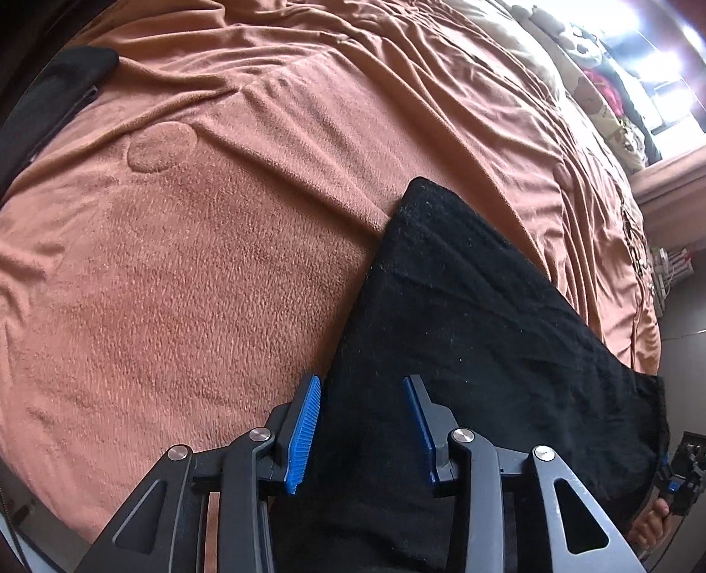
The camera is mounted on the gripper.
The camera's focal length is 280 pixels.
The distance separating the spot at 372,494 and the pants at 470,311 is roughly 0.128 m.
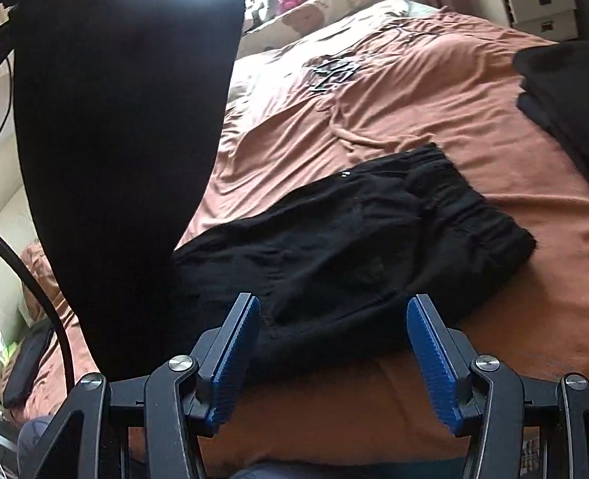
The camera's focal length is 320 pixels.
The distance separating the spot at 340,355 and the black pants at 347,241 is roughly 0.091 m.
